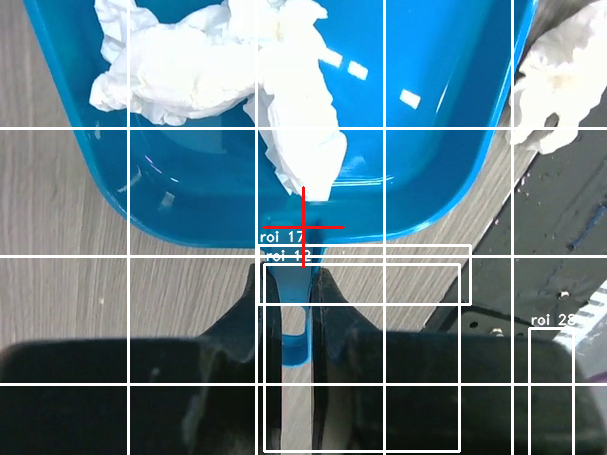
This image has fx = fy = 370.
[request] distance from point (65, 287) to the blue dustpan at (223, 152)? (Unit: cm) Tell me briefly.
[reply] Roughly 17 cm in a straight line.
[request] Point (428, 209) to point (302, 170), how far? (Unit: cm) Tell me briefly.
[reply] About 5 cm apart.
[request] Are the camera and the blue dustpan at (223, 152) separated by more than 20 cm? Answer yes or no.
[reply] no
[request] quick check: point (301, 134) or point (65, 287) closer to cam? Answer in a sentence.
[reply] Point (301, 134) is the nearer one.
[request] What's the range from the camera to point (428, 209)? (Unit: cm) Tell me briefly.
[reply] Close to 12 cm.
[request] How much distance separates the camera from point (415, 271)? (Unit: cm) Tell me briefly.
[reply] About 24 cm.
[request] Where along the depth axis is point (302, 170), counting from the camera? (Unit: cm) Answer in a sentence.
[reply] I'd estimate 9 cm.
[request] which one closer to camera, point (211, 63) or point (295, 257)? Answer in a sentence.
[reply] That's point (211, 63).
